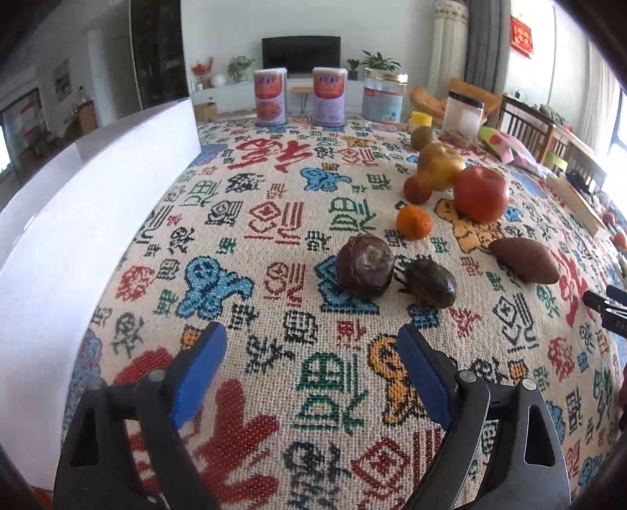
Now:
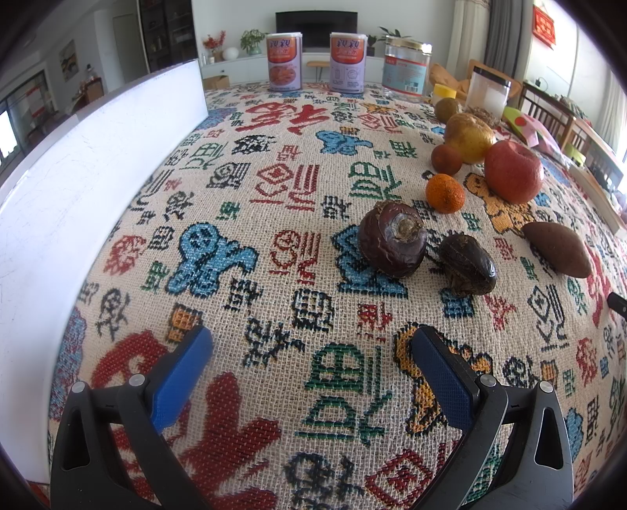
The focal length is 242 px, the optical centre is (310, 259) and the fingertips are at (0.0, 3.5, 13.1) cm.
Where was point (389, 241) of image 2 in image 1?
[360, 269]
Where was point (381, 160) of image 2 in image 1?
[358, 194]
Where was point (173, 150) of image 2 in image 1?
[170, 186]
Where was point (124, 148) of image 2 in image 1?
[129, 185]
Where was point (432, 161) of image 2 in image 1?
[404, 192]
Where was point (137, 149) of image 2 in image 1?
[140, 186]
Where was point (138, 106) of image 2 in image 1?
[140, 145]
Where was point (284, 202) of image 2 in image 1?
[274, 238]
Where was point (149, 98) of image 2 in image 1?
[149, 137]
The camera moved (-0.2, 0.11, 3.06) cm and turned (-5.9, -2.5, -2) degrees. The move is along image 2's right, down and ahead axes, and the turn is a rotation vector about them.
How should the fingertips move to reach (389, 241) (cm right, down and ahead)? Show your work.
In image 1: (360, 269)
Lens distortion: too large to triangulate
Estimated depth ≈ 12.1 cm
Right of the camera = (x − centre x) × depth / focal length = (389 − 310) × 12.1 / 242 = 3.9 cm
Down from the camera = (y − centre y) × depth / focal length = (241 − 259) × 12.1 / 242 = -0.9 cm
From the fingertips = (right, down, depth) − fingertips = (3.9, -0.9, 12.1) − (0.0, 3.5, 13.1) = (3.9, -4.4, -1.0) cm
If I closed now, would that point be between the fingertips? no
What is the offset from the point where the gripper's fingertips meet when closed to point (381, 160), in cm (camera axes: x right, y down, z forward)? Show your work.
In image 1: (358, 194)
Lens distortion: small
Without the rotation = (358, 194) rotated by (5.9, 2.5, 2) degrees = (374, 168)
Parallax in y = 168 − 160 = 8 px, too small to triangulate
Estimated depth ≈ 21.1 cm
Right of the camera ≈ 6.8 cm
Down from the camera ≈ -9.5 cm
From the fingertips = (right, down, depth) − fingertips = (6.8, -9.5, 21.1) − (0.0, 3.5, 13.1) = (6.8, -13.0, 8.0) cm
If I closed now, would that point be between the fingertips? no
